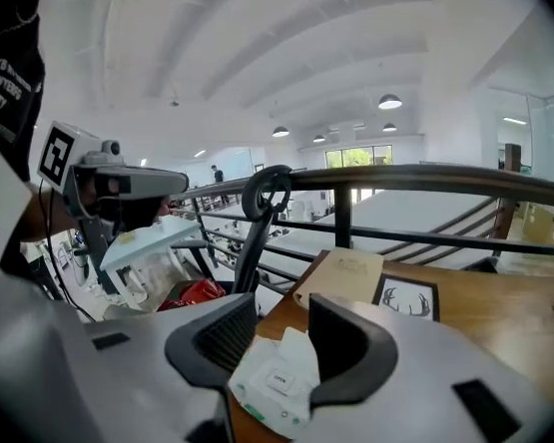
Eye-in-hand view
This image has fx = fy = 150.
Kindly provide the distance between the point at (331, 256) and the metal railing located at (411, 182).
0.32 m
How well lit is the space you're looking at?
Bright and well lit
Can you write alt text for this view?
A wide-angle view past black gripper fingers shows a wooden surface with a few items beside a dark railing, in a bright white room.
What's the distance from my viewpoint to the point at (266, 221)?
0.39 m
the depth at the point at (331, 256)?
0.42 m
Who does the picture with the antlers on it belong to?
I can't tell from the photo who owns it.
